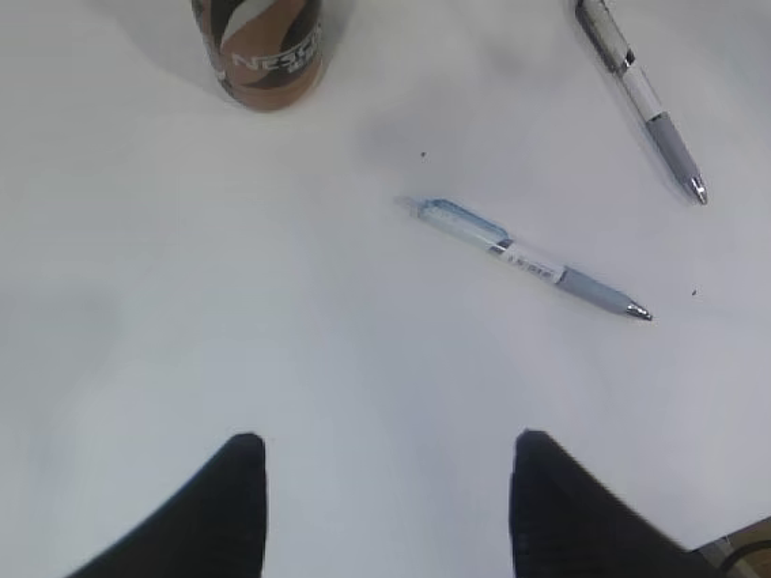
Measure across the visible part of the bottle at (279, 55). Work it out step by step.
Actual size ≈ 5.3 cm
Edges: (208, 55), (321, 55)
Size in the image = 321 − 208 = 113 px
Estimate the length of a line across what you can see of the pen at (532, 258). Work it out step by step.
Actual size ≈ 14.6 cm
Edges: (409, 197), (652, 319)
Size in the image = √((652 − 409)² + (319 − 197)²) = 272 px
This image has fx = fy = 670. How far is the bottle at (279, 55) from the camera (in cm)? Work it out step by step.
Distance from the camera = focal length × actual size ÷ size in the image = 670 × 5.3 ÷ 113 = 31.4 cm
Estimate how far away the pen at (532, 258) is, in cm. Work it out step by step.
Distance from the camera = focal length × actual size ÷ size in the image = 670 × 14.6 ÷ 272 = 36.0 cm
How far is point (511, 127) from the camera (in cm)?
37.1
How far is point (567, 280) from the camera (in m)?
0.357
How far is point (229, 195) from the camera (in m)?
0.354
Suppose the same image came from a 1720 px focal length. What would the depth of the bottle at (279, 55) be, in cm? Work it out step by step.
Distance from the camera = focal length × actual size ÷ size in the image = 1720 × 5.3 ÷ 113 = 80.7 cm
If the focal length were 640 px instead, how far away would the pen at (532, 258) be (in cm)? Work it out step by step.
Distance from the camera = focal length × actual size ÷ size in the image = 640 × 14.6 ÷ 272 = 34.4 cm
